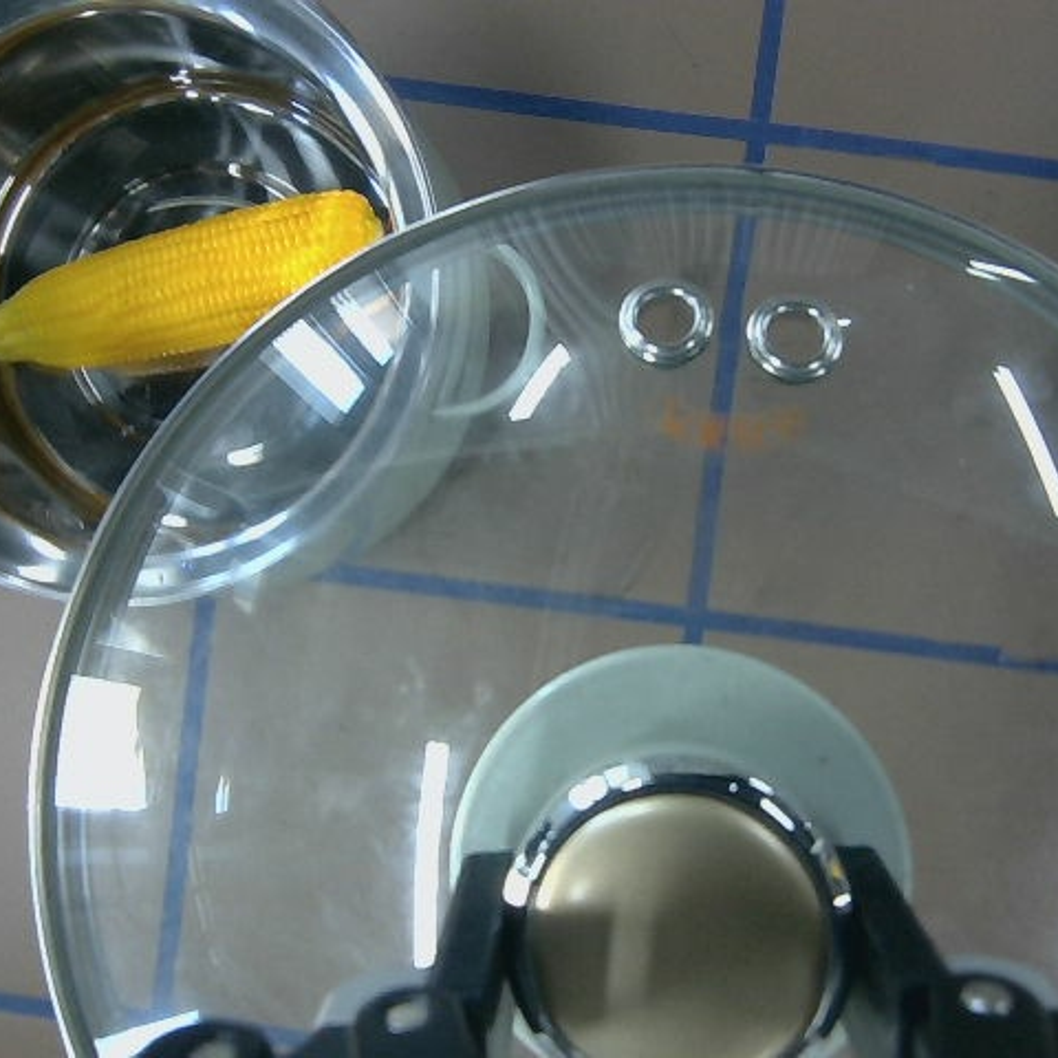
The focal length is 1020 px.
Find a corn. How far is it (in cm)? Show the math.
Location: (173, 296)
Opposite edges: (158, 235), (192, 354)
Apparent size = √((192 − 158)² + (354 − 235)²) = 124 px
True size ≈ 5.0 cm
Depth = focal length × true size / apparent size = 1020 × 5.0 / 124 = 41.1 cm
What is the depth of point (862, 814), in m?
0.158
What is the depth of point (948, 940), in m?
0.252
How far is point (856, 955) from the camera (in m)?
0.138
